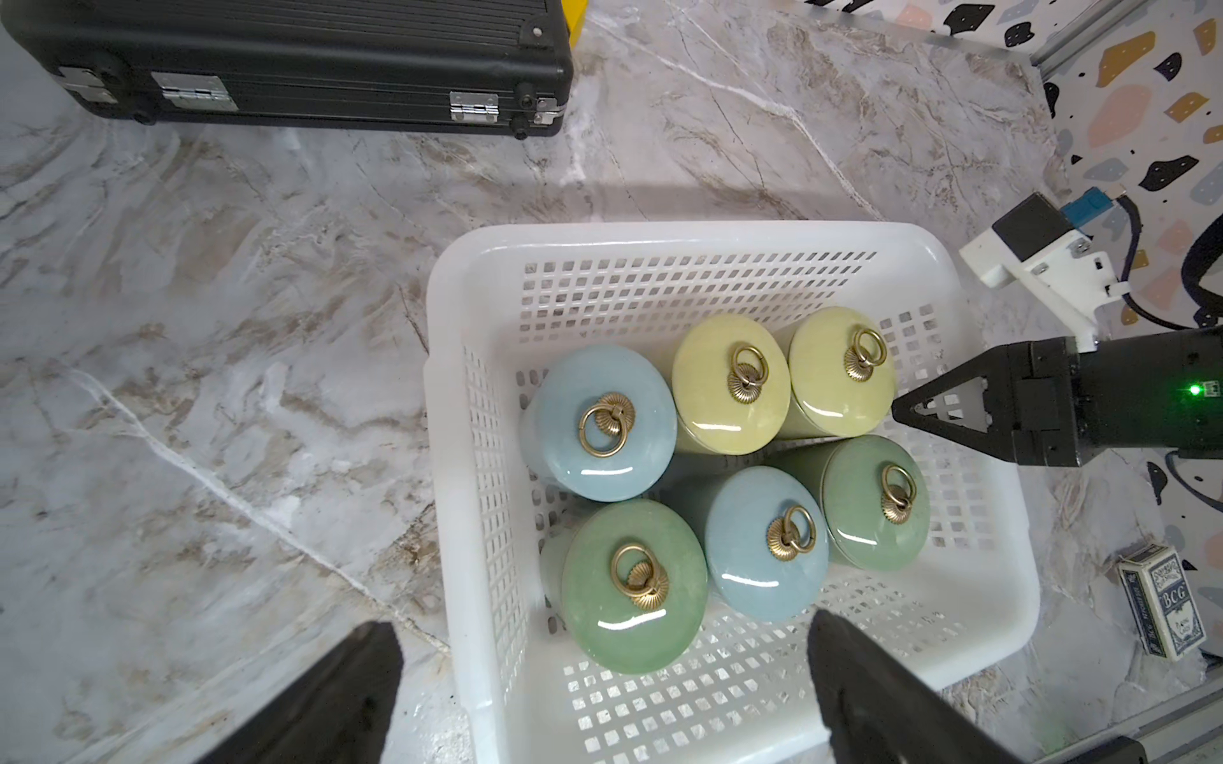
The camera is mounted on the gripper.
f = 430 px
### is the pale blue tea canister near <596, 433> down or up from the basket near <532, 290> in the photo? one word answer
down

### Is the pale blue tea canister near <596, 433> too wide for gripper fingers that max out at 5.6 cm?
yep

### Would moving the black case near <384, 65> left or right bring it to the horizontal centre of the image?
right

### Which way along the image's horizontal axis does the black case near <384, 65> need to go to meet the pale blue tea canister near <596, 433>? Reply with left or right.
right

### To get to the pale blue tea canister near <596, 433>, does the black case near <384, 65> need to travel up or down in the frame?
down

